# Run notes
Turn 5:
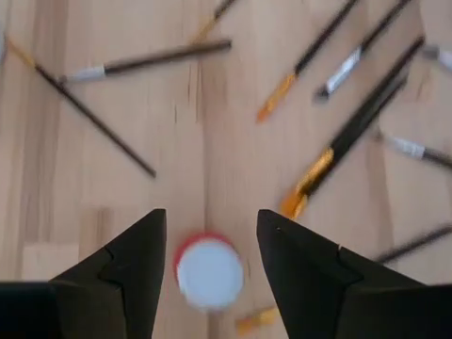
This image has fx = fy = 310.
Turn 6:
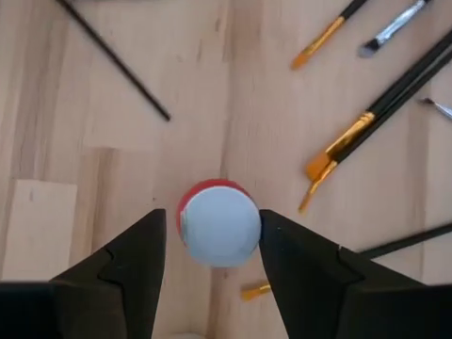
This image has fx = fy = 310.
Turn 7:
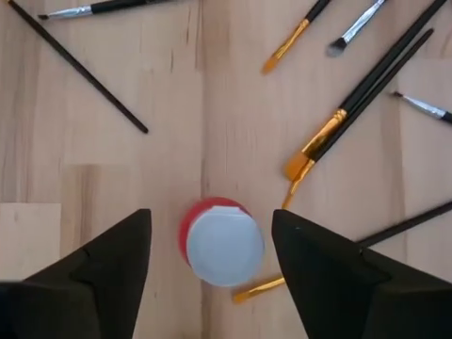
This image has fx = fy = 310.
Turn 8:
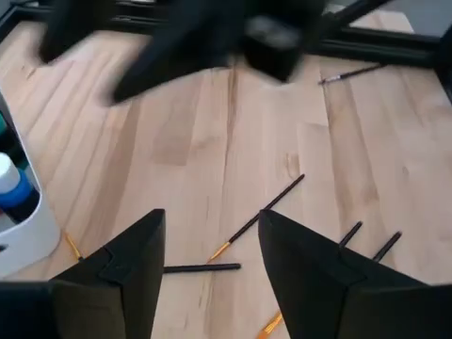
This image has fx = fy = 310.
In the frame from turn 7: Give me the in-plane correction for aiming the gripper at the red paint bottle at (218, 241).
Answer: Shift it 0.1 cm to the right and 0.2 cm down.
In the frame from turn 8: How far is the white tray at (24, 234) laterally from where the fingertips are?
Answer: 14.5 cm to the left, approximately.
